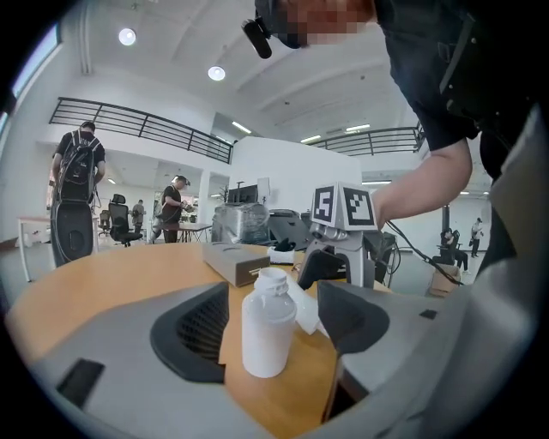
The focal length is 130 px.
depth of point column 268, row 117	7421 millimeters.
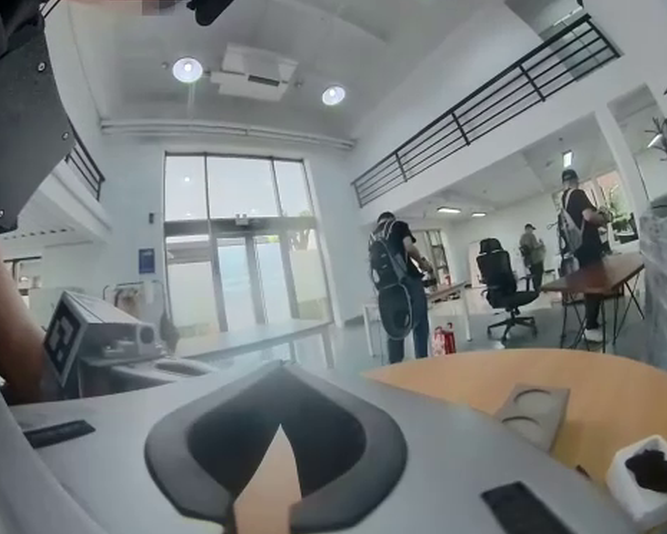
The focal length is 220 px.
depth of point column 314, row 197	7045 millimeters.
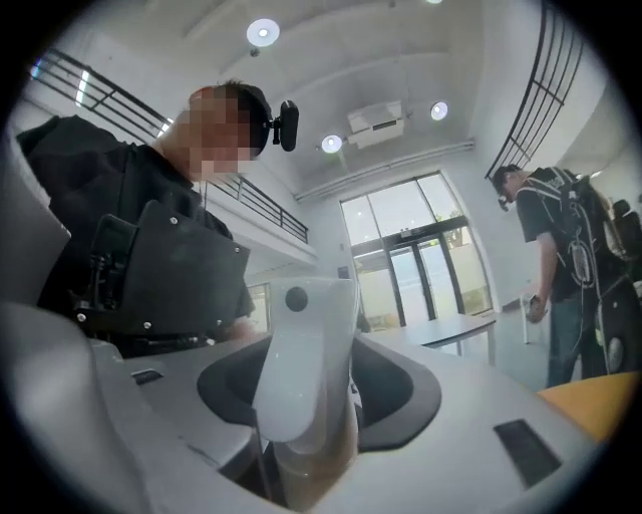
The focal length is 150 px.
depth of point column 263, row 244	3281 millimeters.
